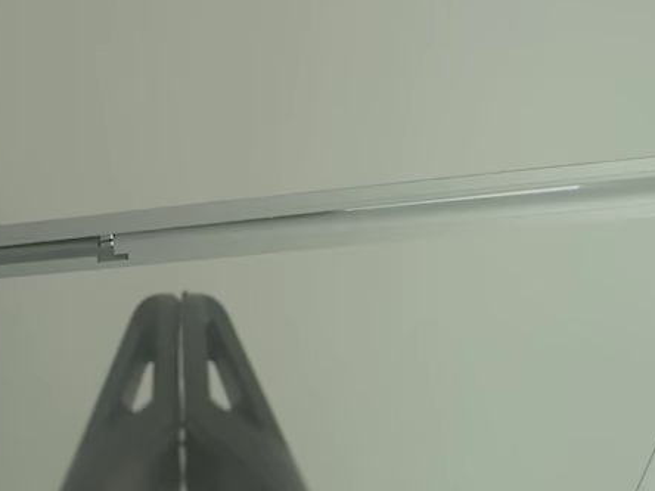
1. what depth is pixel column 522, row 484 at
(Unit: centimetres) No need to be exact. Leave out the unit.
114
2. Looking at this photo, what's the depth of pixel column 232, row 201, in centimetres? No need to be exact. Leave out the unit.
76
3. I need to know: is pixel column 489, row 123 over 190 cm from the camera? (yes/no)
no
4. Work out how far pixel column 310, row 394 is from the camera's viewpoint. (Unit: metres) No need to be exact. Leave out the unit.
0.94
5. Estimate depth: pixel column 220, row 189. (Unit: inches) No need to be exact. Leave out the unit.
30
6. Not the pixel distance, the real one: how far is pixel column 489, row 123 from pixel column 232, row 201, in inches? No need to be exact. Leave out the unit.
11
